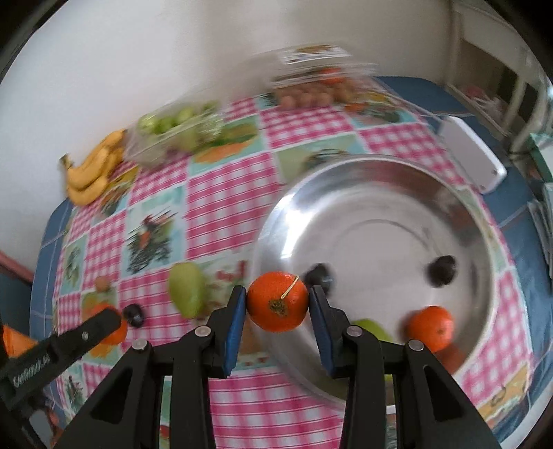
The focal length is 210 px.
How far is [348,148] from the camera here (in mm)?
242

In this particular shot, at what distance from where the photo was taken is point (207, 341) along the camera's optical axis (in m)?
0.07

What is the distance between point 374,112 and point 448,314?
29.9cm

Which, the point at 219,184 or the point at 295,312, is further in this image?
the point at 219,184

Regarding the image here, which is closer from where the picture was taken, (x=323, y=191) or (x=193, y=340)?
(x=193, y=340)

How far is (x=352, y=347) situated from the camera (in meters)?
0.07

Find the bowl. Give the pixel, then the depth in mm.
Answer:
(380,165), 192 mm

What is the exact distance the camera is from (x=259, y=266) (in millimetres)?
171

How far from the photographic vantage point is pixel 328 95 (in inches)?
11.11

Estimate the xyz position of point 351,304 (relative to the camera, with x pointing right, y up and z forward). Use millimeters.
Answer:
(67, -58, 170)

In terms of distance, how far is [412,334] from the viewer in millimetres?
132

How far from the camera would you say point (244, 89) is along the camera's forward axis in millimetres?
347

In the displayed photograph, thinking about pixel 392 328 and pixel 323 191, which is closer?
pixel 392 328

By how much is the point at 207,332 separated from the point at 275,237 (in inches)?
4.79

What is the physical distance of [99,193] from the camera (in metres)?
0.33

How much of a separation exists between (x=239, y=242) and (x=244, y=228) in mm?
17

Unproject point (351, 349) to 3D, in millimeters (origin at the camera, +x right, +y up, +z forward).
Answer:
(29, -43, 70)

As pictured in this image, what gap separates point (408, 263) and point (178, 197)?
28.8 cm
